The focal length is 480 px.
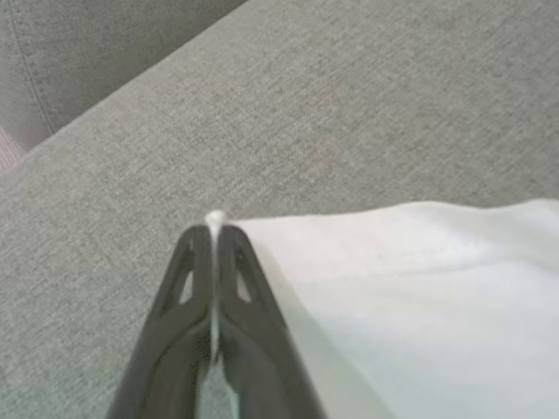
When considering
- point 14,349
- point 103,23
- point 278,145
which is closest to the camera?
point 14,349

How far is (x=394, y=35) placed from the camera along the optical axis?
6.55 inches

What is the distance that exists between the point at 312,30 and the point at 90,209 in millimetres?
99

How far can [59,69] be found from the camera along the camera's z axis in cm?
27.1

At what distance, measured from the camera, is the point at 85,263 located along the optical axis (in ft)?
0.447

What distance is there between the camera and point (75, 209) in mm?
146

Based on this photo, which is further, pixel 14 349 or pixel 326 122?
pixel 326 122

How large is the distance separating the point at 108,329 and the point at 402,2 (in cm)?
14.6

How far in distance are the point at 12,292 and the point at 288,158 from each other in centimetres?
9.2

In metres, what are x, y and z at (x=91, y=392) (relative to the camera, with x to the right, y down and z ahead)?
(-0.049, 0.048, 0.119)

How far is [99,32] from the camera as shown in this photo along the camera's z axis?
0.865ft

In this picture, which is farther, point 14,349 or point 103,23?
point 103,23

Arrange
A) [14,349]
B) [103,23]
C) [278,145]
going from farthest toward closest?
[103,23] → [278,145] → [14,349]

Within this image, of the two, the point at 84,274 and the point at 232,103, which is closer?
the point at 84,274

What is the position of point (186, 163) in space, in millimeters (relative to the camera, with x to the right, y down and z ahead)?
(-30, -15, 151)

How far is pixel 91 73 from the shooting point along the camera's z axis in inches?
10.93

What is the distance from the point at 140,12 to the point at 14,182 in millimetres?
155

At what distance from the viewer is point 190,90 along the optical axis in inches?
6.53

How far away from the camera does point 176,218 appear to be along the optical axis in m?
0.141

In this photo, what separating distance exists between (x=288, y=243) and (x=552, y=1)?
12.2cm

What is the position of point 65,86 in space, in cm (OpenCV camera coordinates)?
(-13.1, -7.6, 27.9)

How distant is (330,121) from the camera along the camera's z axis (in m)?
0.153

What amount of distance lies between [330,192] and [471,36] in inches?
2.87
